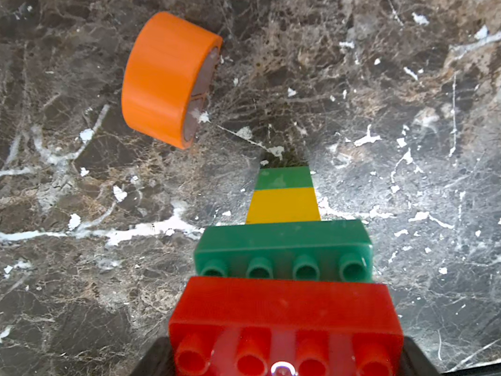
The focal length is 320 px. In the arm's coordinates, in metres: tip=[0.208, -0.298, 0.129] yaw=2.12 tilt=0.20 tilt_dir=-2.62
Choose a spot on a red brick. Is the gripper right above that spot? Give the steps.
Red brick: pixel (284, 314)
Going straight down, the gripper lands at: (281, 356)
Error right in the picture ≈ 0.001 m
Error up in the picture ≈ 0.017 m
Picture right, in the arm's axes = (cos(yaw), sin(yaw)) = (cos(2.12), sin(2.12)) = (-0.522, 0.853)
Picture up, in the arm's axes = (-sin(yaw), cos(yaw)) = (-0.853, -0.522)
Move = error right * picture right + error up * picture up = 0.001 * (-0.522, 0.853) + 0.017 * (-0.853, -0.522) = (-0.015, -0.008) m
Goal = tip + move = (0.208, -0.298) + (-0.015, -0.008) = (0.193, -0.306) m
Length of the move = sqrt((-0.015)^2 + (-0.008)^2) = 0.017 m
Lined up (within 0.02 m)? 0.017 < 0.02, so yes
